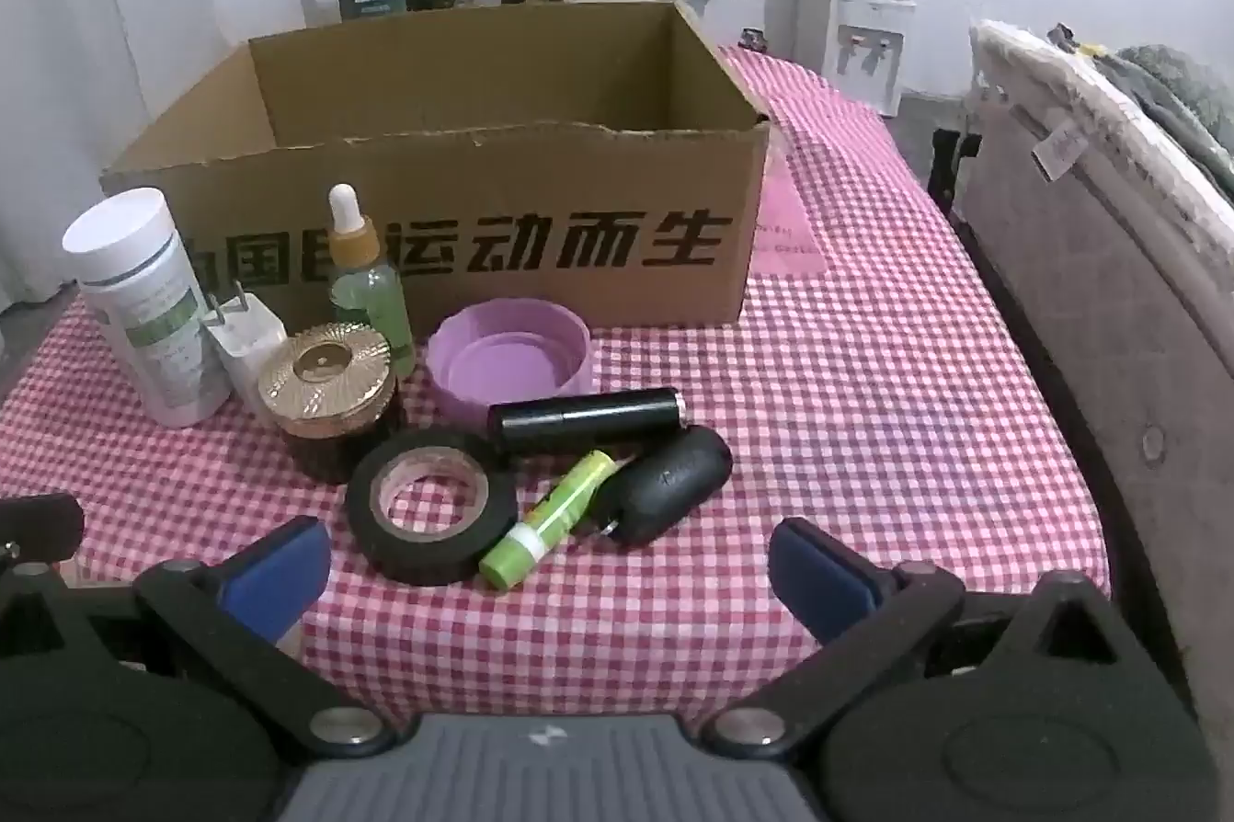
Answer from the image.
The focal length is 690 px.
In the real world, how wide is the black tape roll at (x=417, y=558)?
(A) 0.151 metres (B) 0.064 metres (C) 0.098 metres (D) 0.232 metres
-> B
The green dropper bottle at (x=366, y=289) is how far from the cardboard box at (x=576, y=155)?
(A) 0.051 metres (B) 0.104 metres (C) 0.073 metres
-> B
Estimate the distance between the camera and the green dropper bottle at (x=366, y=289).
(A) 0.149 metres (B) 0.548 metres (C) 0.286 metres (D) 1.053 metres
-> C
